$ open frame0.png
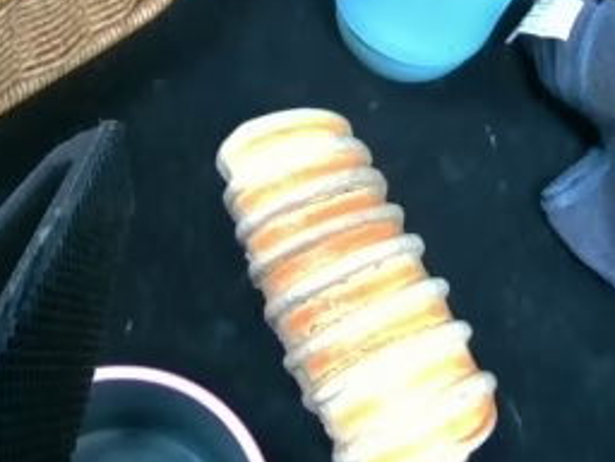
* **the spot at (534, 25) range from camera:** 344 mm
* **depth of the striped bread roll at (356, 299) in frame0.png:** 269 mm
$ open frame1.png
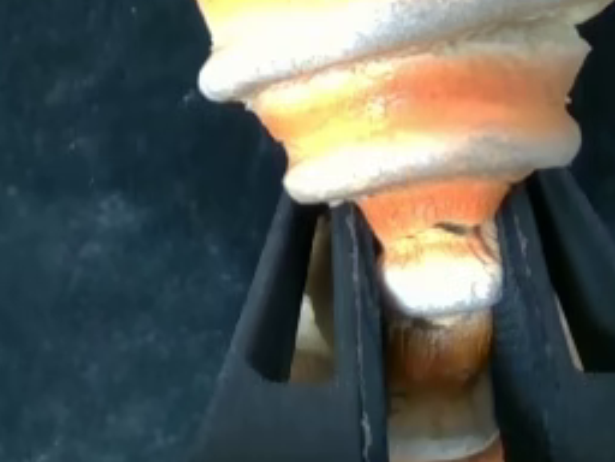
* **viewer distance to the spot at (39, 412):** 136 mm
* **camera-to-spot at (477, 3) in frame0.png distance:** 300 mm
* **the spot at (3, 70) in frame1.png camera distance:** 118 mm
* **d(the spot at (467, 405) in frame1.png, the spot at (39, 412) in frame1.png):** 76 mm
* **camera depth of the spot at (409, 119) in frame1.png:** 85 mm
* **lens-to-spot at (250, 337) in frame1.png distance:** 86 mm
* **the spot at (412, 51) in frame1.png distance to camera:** 83 mm
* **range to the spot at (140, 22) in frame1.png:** 117 mm
